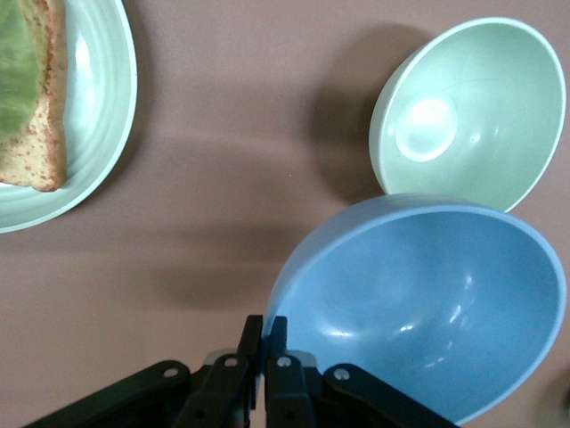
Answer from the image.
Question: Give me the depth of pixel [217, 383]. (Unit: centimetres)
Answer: It's roughly 10.1cm from the lens.

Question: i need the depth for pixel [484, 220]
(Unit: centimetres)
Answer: Somewhere near 15.4cm.

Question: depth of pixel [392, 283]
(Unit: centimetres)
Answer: It's roughly 19.3cm from the lens.

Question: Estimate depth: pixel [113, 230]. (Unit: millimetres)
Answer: It's roughly 246mm from the lens.

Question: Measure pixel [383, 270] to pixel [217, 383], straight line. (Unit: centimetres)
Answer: About 11.6cm, straight-line.

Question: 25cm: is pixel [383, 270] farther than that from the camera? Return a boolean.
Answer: False

